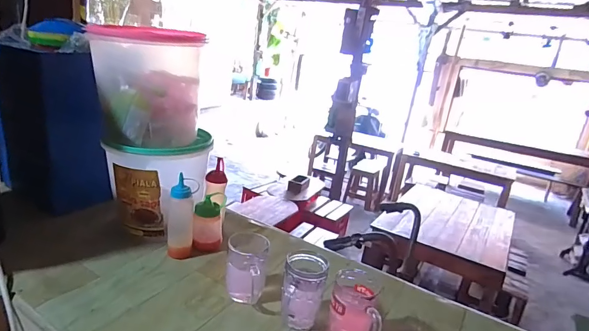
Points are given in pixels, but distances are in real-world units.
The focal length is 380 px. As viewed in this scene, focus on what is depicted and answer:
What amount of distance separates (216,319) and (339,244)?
441 millimetres

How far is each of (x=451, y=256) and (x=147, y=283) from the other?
2016 mm

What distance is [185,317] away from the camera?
66.2cm

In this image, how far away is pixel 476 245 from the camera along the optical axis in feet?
7.93

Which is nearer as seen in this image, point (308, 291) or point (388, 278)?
point (308, 291)

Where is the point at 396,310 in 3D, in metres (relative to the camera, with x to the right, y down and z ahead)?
(0.199, 0.291, 0.777)

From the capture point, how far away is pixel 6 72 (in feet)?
3.04

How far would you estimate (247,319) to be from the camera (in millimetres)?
689

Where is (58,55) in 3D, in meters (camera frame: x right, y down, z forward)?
(-0.568, -0.263, 0.877)

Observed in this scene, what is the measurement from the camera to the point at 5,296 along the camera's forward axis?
25.44 inches

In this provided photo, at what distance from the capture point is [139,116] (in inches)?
30.88

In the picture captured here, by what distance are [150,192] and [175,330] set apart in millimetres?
323

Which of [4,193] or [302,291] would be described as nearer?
[302,291]

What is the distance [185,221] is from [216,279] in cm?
14.4

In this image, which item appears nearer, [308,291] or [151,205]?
[308,291]

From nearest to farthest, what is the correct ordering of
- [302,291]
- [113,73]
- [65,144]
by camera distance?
[302,291], [113,73], [65,144]

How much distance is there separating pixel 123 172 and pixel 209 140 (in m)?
0.21

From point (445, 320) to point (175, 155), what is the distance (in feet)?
2.17

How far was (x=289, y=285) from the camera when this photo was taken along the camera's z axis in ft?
2.11

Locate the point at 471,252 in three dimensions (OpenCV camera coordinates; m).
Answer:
(0.988, 0.496, 2.266)

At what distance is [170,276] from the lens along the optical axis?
2.542ft

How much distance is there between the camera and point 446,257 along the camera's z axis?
7.717 feet

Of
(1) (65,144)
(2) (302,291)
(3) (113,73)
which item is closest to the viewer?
(2) (302,291)
